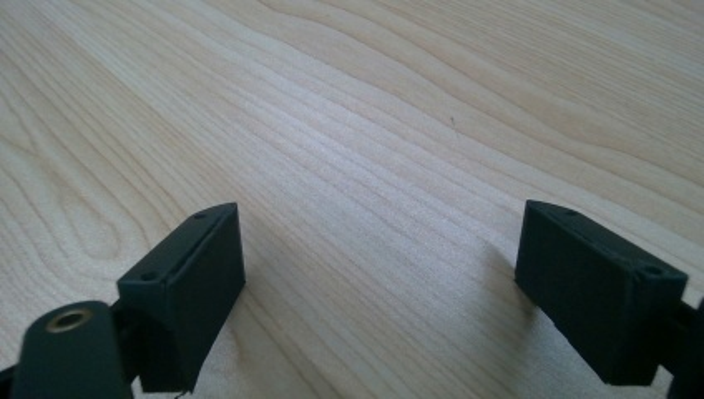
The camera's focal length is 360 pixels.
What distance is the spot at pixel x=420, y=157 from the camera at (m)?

approximately 0.122 m

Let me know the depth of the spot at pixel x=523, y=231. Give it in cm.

approximately 8.7 cm

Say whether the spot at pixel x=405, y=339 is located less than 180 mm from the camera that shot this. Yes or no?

yes

